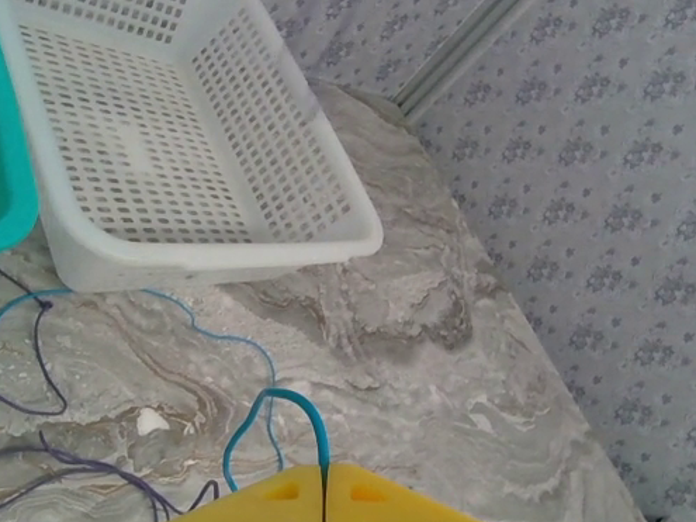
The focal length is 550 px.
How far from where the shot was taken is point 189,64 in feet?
1.876

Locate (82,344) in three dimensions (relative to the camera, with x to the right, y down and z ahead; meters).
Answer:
(-0.173, 0.054, 0.345)

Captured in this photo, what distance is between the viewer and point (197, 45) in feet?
1.864

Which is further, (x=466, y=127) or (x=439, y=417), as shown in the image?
(x=466, y=127)

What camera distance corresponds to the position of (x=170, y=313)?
0.404m

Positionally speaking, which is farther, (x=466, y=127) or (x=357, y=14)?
(x=466, y=127)

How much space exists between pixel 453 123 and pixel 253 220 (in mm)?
529

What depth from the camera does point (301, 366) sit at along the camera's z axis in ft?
1.510

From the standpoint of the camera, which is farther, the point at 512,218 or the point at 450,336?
the point at 512,218

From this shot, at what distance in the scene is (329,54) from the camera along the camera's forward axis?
0.793 m

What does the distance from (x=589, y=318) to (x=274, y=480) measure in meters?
0.801

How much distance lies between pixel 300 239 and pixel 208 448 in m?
0.198

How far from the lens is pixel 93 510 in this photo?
0.294 m

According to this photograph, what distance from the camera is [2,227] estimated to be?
242mm

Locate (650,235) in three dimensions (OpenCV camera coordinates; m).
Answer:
(0.396, -0.032, 0.747)

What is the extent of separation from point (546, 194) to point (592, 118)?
118mm

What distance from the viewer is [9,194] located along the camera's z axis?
0.255 metres
